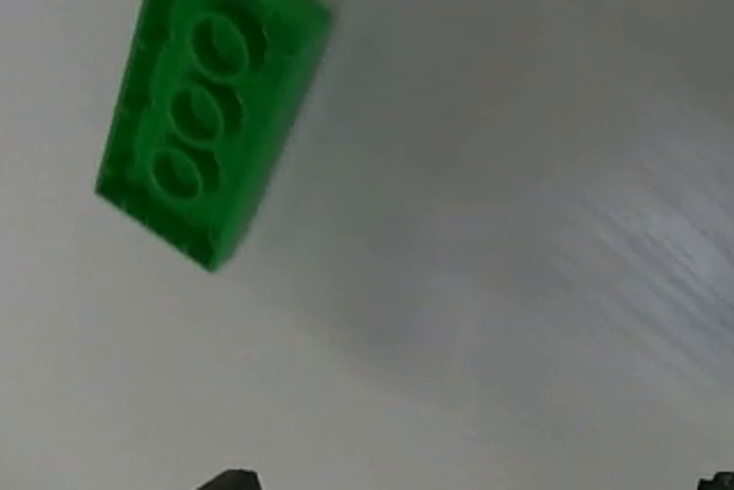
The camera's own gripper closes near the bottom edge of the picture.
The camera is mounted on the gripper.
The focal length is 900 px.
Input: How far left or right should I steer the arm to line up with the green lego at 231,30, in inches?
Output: 1.8 to the left
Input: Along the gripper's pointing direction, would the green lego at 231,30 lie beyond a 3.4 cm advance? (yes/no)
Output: Yes.
